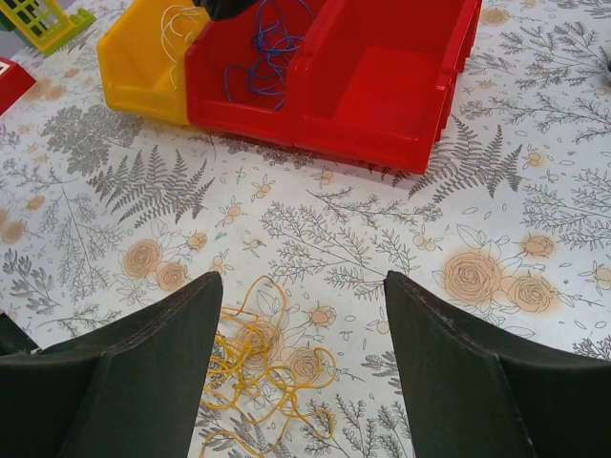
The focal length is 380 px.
> Say the depth of point (244, 272). Use cm. Tell me briefly.
The depth of point (244, 272) is 32.5 cm.
> What's the camera depth reading for point (379, 197) in cm? Answer in a sentence.
Seen from the camera, point (379, 197) lies at a depth of 32.9 cm.
> Find the distance between point (275, 233) and the camera. Use cm. Answer in a sentence.
From where the picture was taken, point (275, 233) is about 33.5 cm away.
> Depth of point (511, 176) from the viewer in cm? Answer in a sentence.
Seen from the camera, point (511, 176) lies at a depth of 31.2 cm.
> What's the range from the camera to point (448, 174) in cm? Tell me briefly.
By my estimate, point (448, 174) is 32.6 cm from the camera.
> What's the depth of point (295, 262) in this frame in cm? Tell me briefly.
The picture puts point (295, 262) at a depth of 31.9 cm.
